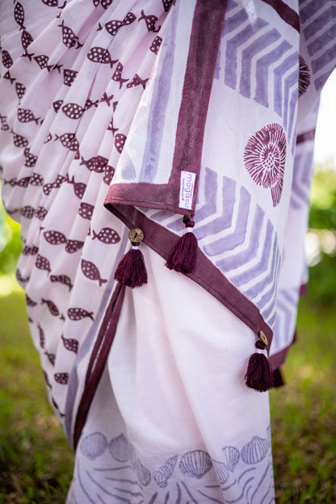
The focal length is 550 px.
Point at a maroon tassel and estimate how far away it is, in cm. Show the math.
Pixel: (259, 368)
Edges: (259, 391), (260, 331)
Span in pixels = √((260 − 259)² + (391 − 331)²) = 60 px
Real span ≈ 7.8 cm
Distance from the camera = focal length × real span ÷ span in pixels = 550 × 7.8 ÷ 60 = 71.5 cm
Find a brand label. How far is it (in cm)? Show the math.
Pixel: (186, 189)
Edges: (185, 207), (188, 171)
Span in pixels = √((188 − 185)² + (207 − 171)²) = 36 px
Real span ≈ 4.6 cm
Distance from the camera = focal length × real span ÷ span in pixels = 550 × 4.6 ÷ 36 = 70.3 cm
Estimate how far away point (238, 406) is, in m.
0.741
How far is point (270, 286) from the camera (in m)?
0.761
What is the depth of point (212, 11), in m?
0.709
